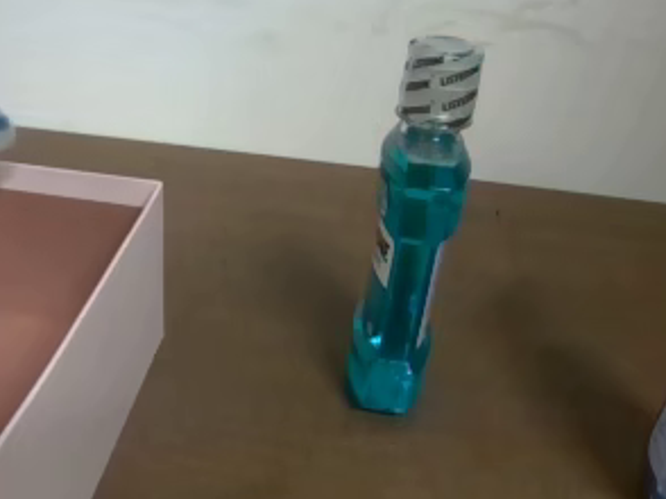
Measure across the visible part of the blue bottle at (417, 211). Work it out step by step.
Physical size ≈ 17.5 cm
Endpoints: (385, 410), (446, 36)
Size in pixels = √((446 - 385)² + (410 - 36)²) = 379 px
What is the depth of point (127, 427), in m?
0.34
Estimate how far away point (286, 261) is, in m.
0.48
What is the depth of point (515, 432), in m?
0.36
